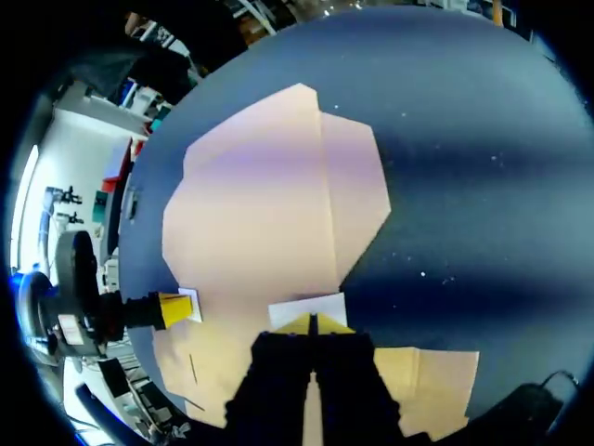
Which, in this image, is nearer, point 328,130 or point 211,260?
point 328,130

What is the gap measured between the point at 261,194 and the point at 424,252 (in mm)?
124

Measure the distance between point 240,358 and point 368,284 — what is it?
5.13 inches

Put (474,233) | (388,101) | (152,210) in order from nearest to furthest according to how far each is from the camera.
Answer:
(474,233), (388,101), (152,210)

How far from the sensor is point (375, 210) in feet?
0.367

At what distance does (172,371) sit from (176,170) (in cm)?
32.5

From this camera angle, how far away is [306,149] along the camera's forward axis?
136 millimetres

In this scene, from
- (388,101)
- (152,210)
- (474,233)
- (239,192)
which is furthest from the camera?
(152,210)

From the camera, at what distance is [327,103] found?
0.135 meters

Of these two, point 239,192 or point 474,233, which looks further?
point 239,192

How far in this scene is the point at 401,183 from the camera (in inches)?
4.22

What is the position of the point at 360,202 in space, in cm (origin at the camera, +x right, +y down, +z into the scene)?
(3.1, -2.2, 11.6)

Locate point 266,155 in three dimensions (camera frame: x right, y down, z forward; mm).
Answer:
(-37, -70, 152)

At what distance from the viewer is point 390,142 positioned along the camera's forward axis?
0.366ft

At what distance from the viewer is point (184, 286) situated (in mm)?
185

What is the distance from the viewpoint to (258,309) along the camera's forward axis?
0.139 metres

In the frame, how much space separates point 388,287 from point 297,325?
56 mm

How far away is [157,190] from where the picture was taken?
10.17 inches

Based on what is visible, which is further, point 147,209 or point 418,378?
point 147,209

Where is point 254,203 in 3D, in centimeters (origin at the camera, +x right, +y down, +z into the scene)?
(-4.5, -2.9, 15.1)

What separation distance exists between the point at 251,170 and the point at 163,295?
0.503 ft

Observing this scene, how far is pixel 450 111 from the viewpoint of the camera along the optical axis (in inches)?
3.65

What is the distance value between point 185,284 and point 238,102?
0.229 meters
